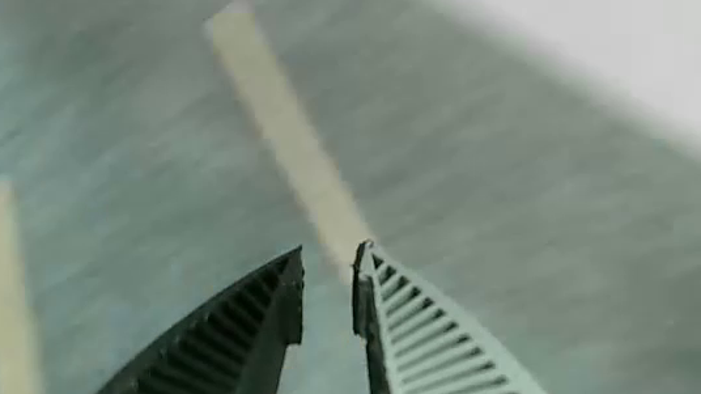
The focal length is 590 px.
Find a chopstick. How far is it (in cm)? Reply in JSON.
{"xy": [285, 128], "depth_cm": 21.7}
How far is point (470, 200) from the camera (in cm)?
21.2
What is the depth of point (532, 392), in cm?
8.4
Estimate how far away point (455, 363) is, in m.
0.09
